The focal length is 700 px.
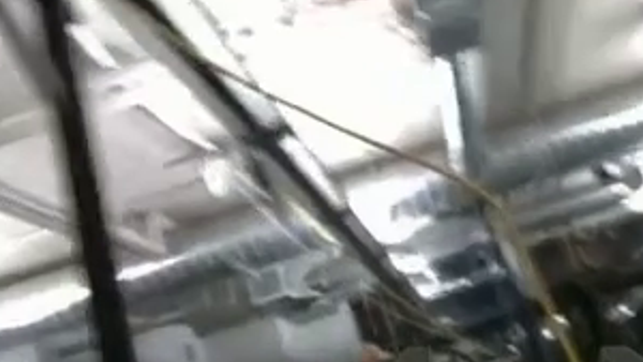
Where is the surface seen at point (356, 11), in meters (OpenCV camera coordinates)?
(0.172, -0.753, 3.226)

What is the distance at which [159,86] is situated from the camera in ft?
10.76

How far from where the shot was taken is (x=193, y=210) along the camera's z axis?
4514 mm

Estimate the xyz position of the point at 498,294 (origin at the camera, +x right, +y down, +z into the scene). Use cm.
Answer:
(123.7, 79.5, 470.8)

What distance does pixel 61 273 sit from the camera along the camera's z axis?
442.6cm

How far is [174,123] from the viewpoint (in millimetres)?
3766

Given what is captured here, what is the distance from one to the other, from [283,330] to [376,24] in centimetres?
247.8

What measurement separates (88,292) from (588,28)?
131.82 inches

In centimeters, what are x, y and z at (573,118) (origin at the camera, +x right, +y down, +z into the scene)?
(160.6, -40.7, 429.0)

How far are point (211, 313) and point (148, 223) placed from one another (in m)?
0.83

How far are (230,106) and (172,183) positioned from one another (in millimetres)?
1933

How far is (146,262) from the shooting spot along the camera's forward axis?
14.783 feet

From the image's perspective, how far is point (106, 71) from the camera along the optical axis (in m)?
3.19

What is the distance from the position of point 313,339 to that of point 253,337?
1.353 ft

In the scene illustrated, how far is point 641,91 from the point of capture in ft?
13.68

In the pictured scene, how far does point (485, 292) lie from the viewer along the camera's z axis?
4.74 meters

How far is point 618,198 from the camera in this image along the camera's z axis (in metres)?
4.96

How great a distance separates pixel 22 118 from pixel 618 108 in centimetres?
331.3
